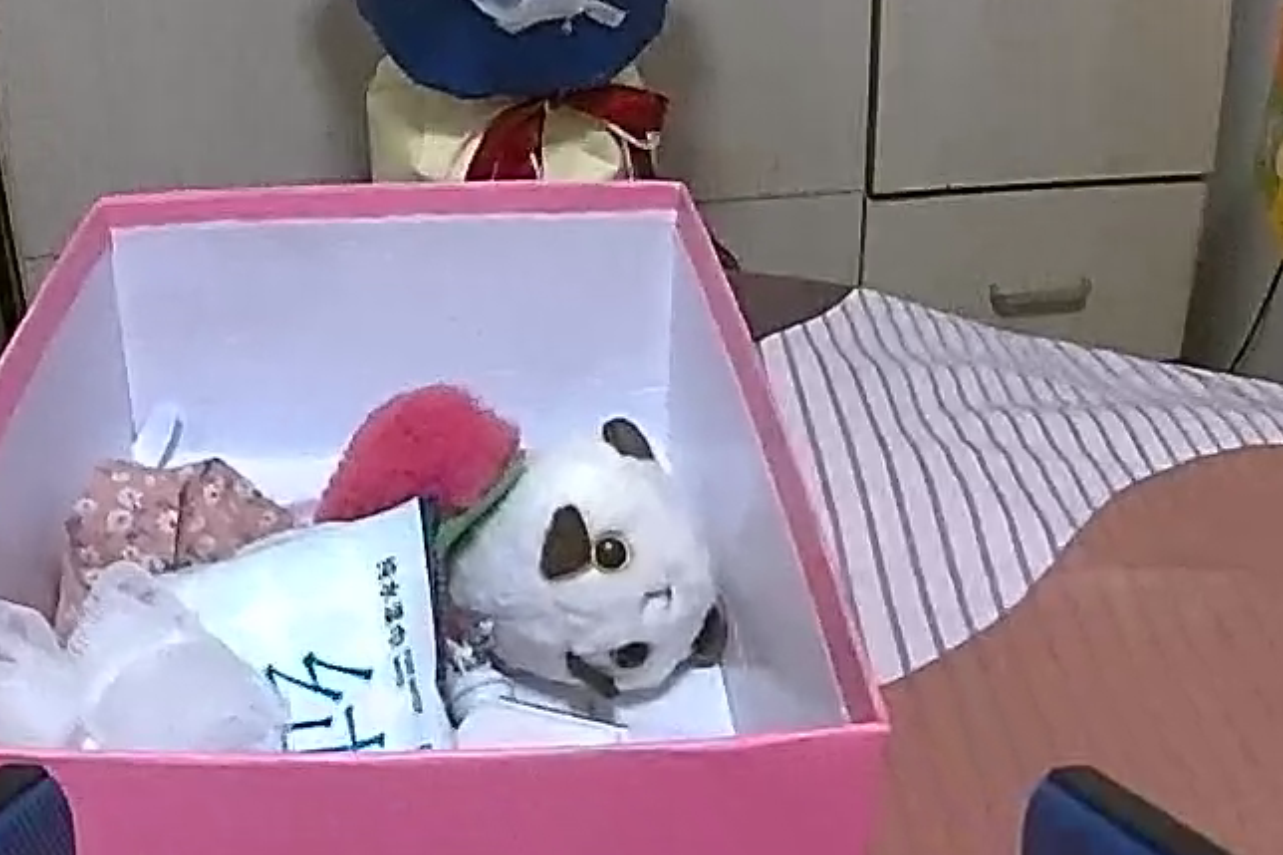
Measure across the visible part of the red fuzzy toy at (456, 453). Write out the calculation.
True size ≈ 4.9 cm
Edge pixels: (341, 453), (522, 453)
Size in pixels = 522 - 341 = 181 px
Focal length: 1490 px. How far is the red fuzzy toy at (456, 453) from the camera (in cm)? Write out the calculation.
Depth = focal length * true size / size in pixels = 1490 * 4.9 / 181 = 40.3 cm
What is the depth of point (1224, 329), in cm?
129.6
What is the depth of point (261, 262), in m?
0.50
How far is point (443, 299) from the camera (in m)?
0.51
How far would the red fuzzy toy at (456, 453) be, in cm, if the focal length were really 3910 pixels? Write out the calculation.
Depth = focal length * true size / size in pixels = 3910 * 4.9 / 181 = 105.9 cm
